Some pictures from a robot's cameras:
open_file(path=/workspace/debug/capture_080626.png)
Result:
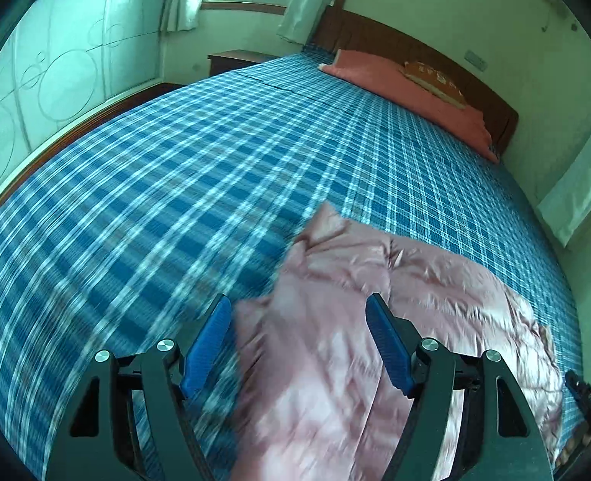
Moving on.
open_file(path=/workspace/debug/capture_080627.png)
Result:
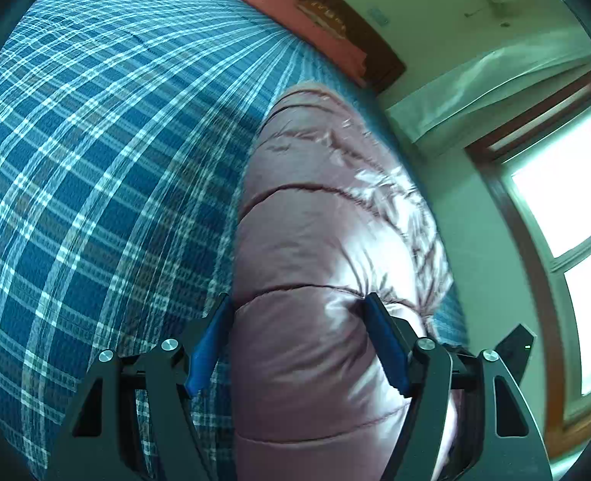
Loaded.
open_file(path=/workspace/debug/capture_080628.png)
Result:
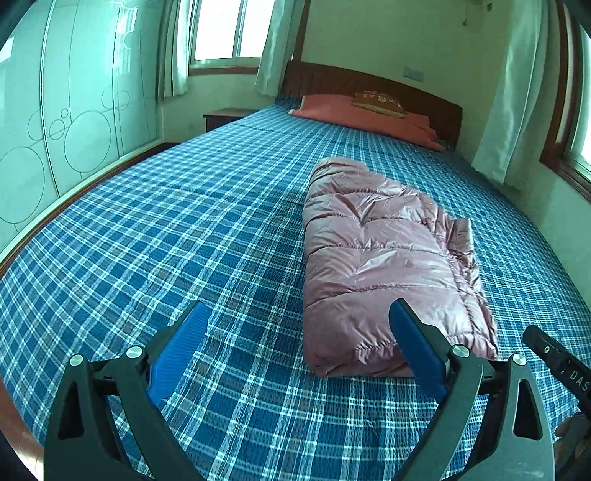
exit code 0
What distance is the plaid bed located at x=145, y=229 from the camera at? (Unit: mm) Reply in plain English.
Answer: About 330mm.
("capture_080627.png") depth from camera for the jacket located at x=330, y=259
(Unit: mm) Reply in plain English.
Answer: Depth: 110mm.
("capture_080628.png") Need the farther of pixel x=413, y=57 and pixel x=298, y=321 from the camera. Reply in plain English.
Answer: Pixel x=413, y=57 is the more distant one.
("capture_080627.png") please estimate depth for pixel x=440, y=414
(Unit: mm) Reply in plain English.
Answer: About 41mm from the camera.
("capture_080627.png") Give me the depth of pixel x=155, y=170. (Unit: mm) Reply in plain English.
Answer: It's about 149mm away.
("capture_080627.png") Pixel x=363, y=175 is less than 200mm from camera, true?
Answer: Yes.
